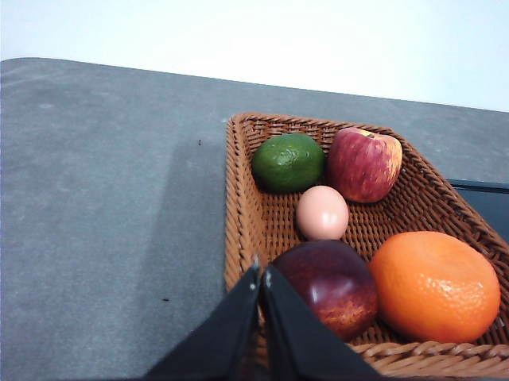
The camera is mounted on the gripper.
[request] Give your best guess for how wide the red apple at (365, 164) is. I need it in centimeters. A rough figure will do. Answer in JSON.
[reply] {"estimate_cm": 7}
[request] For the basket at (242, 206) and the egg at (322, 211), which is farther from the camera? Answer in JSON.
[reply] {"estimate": "egg"}
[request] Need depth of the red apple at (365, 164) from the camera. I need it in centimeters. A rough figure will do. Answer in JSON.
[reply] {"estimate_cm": 33}
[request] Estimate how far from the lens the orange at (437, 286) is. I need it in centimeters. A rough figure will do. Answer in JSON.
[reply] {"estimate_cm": 21}
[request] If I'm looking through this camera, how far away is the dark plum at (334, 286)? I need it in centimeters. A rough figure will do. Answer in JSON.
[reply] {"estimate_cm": 19}
